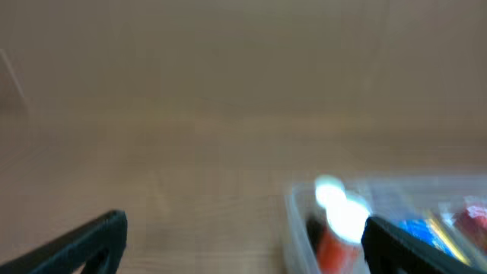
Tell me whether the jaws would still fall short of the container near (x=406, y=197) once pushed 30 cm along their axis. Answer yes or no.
no

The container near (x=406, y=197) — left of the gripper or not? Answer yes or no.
no

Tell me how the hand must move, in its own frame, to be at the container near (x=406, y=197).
right 20.4 cm, then down 13.1 cm, then forward 17.4 cm

